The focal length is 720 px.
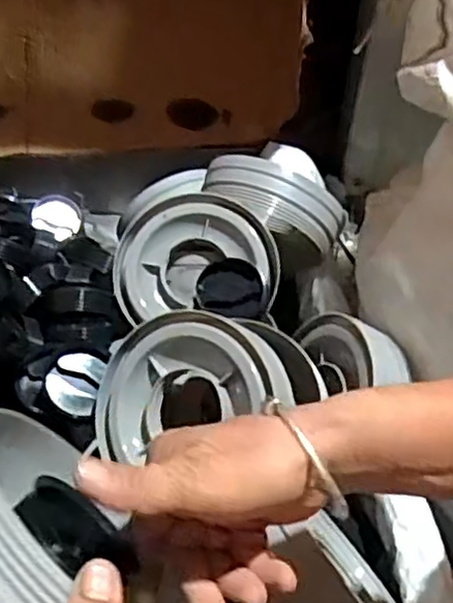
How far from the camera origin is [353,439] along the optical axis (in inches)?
13.17

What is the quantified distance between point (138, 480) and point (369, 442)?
0.350 feet

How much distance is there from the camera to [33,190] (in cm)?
105.0

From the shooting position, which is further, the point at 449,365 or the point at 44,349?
the point at 44,349

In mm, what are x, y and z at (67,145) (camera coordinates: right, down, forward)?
(-234, -231, 1040)

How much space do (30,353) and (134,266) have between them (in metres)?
0.135

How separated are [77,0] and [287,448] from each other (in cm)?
104.9

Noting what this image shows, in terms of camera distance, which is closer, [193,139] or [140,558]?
[140,558]

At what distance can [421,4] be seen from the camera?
29.54 inches

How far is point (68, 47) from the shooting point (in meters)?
1.081

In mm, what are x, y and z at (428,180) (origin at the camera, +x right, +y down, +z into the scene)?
(183, -110, 654)

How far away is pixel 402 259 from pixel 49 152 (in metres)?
0.571

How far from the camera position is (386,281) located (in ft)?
2.181

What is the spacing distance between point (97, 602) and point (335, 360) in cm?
42.6

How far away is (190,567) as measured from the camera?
370mm

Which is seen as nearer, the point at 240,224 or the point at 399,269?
the point at 399,269

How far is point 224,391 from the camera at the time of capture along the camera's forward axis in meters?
0.565

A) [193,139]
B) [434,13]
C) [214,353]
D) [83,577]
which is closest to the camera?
[83,577]

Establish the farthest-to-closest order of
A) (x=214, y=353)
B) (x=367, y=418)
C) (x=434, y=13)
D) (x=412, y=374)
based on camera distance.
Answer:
(x=434, y=13), (x=412, y=374), (x=214, y=353), (x=367, y=418)

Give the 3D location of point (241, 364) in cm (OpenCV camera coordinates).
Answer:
(1.1, 4.8, 55.5)

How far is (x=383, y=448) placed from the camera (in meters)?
0.339

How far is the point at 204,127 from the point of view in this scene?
41.10 inches

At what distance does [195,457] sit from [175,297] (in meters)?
0.417
